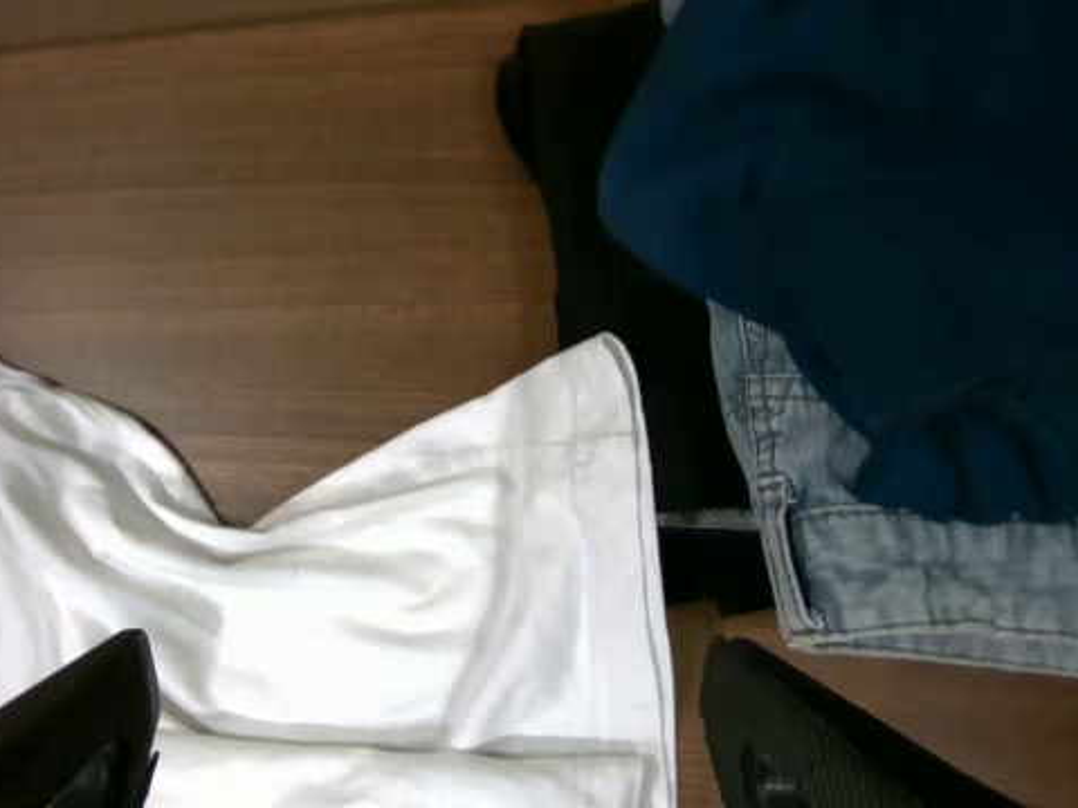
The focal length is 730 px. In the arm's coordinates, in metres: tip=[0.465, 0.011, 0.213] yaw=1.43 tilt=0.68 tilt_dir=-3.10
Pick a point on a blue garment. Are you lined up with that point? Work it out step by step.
Blue garment: at (888, 167)
Going straight down, the gripper lands at: (518, 608)
Offset right in the picture ≈ 0.118 m
Offset up in the picture ≈ 0.134 m
Picture right, in the arm's axes = (cos(yaw), sin(yaw)) = (cos(1.43), sin(1.43)) = (0.140, 0.990)
Picture up, in the arm's axes = (-sin(yaw), cos(yaw)) = (-0.990, 0.140)
Move = offset right · picture right + offset up · picture up = 0.118 · (0.140, 0.990) + 0.134 · (-0.990, 0.140) = (-0.116, 0.136) m
Target = tip + move = (0.465, 0.011) + (-0.116, 0.136) = (0.349, 0.147) m
Length of the move = √((-0.116)² + 0.136²) = 0.179 m
Lined up (within 0.02 m)? 0.179 ≥ 0.02, so no
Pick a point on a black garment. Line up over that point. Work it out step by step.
Black garment: at (569, 77)
Going straight down, the gripper lands at: (518, 608)
Offset right in the picture ≈ 0.027 m
Offset up in the picture ≈ 0.226 m
Picture right, in the arm's axes = (cos(yaw), sin(yaw)) = (cos(1.43), sin(1.43)) = (0.140, 0.990)
Picture up, in the arm's axes = (-sin(yaw), cos(yaw)) = (-0.990, 0.140)
Move = offset right · picture right + offset up · picture up = 0.027 · (0.140, 0.990) + 0.226 · (-0.990, 0.140) = (-0.220, 0.058) m
Target = tip + move = (0.465, 0.011) + (-0.220, 0.058) = (0.245, 0.069) m
Length of the move = √((-0.220)² + 0.058²) = 0.228 m
Lined up to begin with (within 0.02 m)? 0.228 ≥ 0.02, so no
